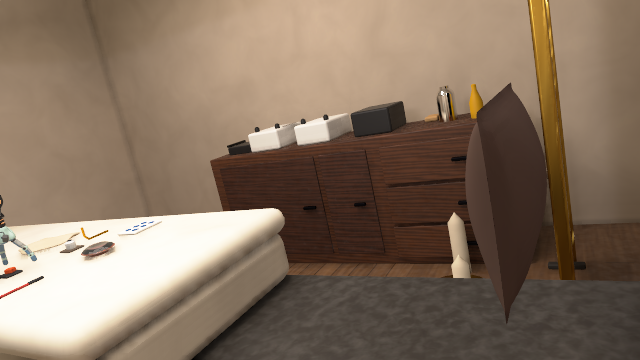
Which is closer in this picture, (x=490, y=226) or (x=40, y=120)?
(x=490, y=226)

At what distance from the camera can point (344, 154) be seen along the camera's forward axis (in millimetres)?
2907

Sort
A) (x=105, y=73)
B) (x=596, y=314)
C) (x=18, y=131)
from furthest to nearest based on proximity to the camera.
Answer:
(x=105, y=73)
(x=18, y=131)
(x=596, y=314)

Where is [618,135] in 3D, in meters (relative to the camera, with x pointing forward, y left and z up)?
(2.729, -1.790, 0.267)

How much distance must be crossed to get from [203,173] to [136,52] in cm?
131.2

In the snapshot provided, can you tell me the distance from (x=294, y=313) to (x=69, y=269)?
82.7cm

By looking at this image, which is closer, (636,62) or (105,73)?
(636,62)

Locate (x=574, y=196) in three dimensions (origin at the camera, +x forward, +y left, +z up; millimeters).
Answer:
(2931, -1639, -106)

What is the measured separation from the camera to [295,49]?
3556mm

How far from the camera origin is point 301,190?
10.289 ft

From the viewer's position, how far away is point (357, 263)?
311.6 centimetres

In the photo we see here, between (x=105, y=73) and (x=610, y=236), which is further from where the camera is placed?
(x=105, y=73)

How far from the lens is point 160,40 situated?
4.156 metres

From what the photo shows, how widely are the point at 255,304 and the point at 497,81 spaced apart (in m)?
2.156

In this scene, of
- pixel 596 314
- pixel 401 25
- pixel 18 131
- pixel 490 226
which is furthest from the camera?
pixel 18 131

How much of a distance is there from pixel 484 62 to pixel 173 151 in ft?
9.728

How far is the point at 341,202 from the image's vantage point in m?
3.015

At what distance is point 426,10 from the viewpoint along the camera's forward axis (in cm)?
303.4

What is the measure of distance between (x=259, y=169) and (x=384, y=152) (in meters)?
0.958

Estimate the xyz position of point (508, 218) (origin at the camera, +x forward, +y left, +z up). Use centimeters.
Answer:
(78.2, -32.4, -6.6)

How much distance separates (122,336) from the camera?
1207mm

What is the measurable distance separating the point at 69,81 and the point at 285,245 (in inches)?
104.91

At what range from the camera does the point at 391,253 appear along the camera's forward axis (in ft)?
9.723
